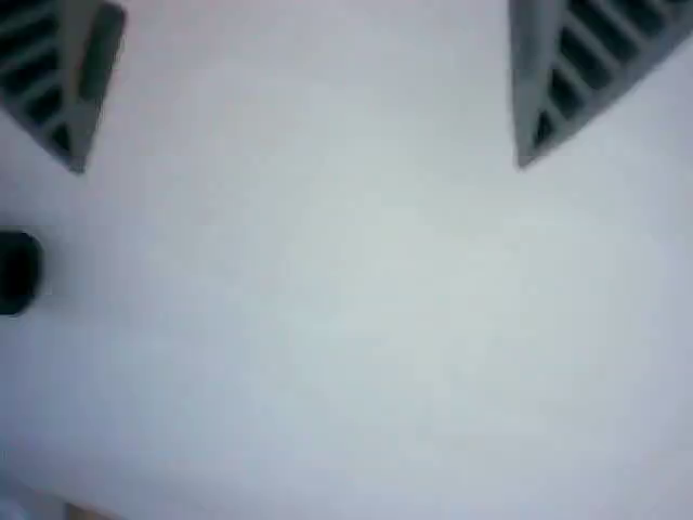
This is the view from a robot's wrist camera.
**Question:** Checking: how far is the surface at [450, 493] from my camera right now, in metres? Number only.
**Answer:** 0.172

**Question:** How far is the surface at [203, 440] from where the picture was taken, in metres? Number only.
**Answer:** 0.164

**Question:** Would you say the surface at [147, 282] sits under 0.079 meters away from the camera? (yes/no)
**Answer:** No

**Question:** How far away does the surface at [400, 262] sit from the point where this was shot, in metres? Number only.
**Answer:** 0.211

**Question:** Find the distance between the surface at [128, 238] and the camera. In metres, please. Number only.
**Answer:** 0.193

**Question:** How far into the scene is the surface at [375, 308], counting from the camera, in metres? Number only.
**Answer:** 0.199

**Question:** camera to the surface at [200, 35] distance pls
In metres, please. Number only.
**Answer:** 0.244

